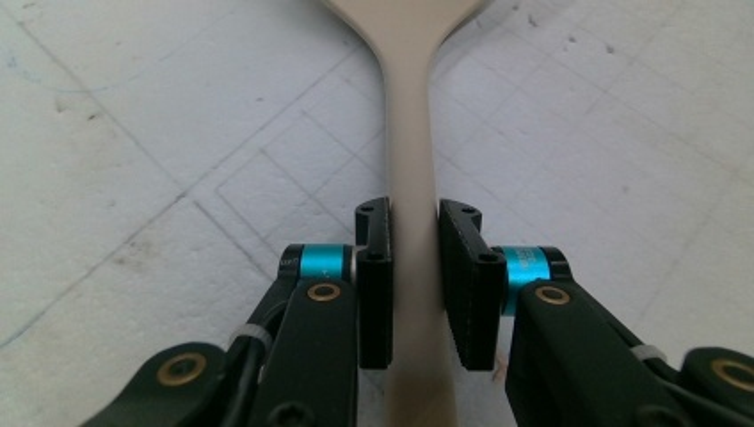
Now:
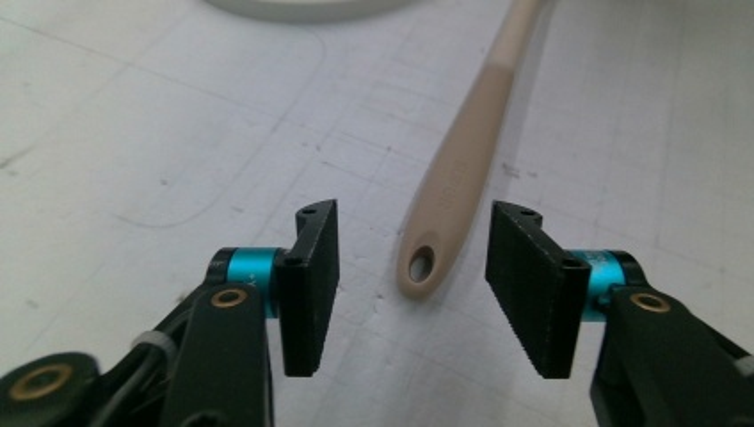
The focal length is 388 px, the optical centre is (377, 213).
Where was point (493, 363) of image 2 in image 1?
[676, 117]
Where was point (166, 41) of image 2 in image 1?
out of view
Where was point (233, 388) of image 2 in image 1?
on the gripper
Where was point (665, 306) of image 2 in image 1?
on the gripper
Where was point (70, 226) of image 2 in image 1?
out of view
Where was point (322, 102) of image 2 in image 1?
out of view
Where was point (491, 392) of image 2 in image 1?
[669, 137]
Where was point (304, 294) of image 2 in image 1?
on the gripper
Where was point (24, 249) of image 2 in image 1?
out of view
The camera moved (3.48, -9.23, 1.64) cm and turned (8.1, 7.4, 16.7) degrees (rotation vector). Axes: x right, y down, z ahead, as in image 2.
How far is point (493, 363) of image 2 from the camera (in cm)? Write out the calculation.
Match in image 1: (676, 117)
Lens distortion: small
With the camera's turn undone = (676, 117) rotated by (-8.1, -7.4, -16.7) degrees = (568, 113)
Shift in y = 113 - 363 = -250 px
Pixels from centre = 113 - 213 = -100 px
Depth = (focal length * move down - pixels from centre * move ahead) / shift = (388 * (-9.23) - (-100) * 1.64) / (-250) = (-3581.24 - (-164)) / (-250) = -3417.24 / (-250) = 13.7 cm
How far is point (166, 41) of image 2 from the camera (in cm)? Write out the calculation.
Match in image 1: out of view, so can't triangulate
Depth by eye ~ 22.2 cm
